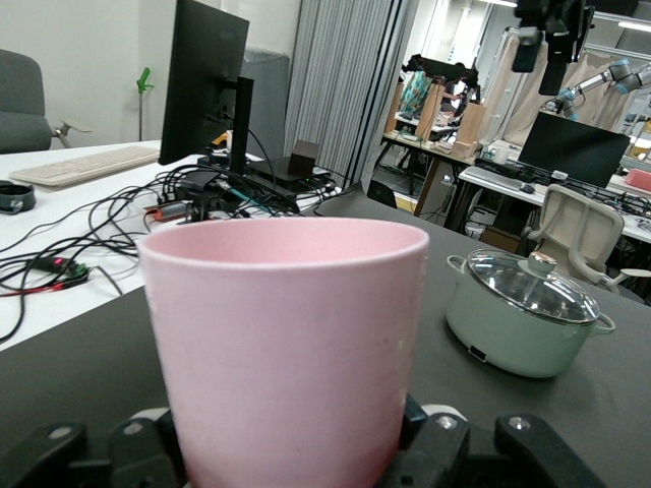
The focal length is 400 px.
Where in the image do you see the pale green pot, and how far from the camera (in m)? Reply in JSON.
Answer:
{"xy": [524, 314], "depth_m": 0.628}

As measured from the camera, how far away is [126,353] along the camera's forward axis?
537 mm

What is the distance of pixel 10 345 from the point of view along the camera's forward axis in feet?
1.68

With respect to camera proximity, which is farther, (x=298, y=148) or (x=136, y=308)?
(x=298, y=148)

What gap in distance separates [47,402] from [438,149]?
253.1cm

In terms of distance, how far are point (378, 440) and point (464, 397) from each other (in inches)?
23.32

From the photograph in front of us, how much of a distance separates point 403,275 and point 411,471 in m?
0.04

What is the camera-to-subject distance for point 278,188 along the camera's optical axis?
114.4cm

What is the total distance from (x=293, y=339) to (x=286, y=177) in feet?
3.85

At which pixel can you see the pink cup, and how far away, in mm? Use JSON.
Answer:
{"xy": [291, 345], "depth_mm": 73}

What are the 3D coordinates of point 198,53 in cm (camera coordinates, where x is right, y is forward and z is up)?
(-26.6, 80.2, 40.0)

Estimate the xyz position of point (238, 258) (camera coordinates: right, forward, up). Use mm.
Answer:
(-28, 124, -3)

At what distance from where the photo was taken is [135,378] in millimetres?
504

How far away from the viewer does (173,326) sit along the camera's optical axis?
7.8 centimetres

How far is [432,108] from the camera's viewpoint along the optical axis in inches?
105.94

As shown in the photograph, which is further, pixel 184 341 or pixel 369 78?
pixel 369 78

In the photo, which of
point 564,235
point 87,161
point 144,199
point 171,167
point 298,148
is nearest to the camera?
point 144,199

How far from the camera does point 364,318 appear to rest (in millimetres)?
76

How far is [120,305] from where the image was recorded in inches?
24.33
